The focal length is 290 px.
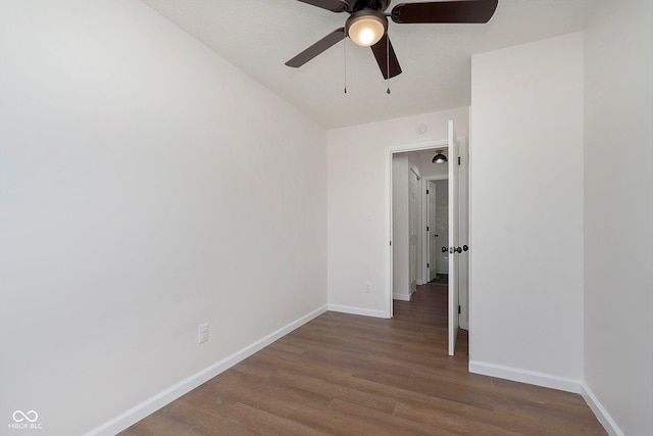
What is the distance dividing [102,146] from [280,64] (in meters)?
1.49

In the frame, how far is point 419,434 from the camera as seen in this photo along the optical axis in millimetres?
1570

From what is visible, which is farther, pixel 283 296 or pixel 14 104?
pixel 283 296

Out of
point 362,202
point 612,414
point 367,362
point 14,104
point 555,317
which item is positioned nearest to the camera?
point 14,104

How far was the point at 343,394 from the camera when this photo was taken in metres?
1.95

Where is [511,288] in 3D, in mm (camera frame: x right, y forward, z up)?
(1390, 2148, -529)

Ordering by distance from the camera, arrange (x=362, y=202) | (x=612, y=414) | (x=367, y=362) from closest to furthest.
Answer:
(x=612, y=414), (x=367, y=362), (x=362, y=202)

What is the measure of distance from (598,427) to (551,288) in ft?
2.64

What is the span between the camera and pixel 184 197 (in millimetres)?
1986

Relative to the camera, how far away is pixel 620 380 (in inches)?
58.4

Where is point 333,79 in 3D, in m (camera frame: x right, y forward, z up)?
(0.06, 2.62, 1.27)

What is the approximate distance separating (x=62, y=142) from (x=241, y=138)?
4.14 ft

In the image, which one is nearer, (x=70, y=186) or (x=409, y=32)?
(x=70, y=186)

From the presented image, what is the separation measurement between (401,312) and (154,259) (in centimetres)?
301

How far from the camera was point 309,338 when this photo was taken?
292 centimetres

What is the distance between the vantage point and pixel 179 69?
1.96 meters

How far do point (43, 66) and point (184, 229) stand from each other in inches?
42.1

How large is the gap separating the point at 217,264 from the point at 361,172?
2.23 m

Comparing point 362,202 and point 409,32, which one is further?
point 362,202

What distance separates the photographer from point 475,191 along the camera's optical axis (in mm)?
2252

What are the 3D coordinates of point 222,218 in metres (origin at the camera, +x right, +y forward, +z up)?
(-0.83, 2.29, 0.00)

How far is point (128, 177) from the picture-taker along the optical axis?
165cm

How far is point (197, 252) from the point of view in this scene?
207 centimetres
